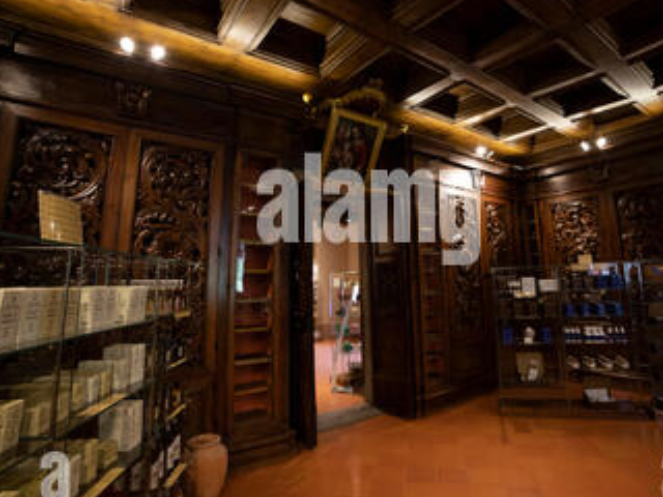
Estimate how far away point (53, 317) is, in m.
1.15
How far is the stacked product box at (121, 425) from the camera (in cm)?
149.2
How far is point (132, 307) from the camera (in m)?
1.54
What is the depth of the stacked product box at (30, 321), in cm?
106.4
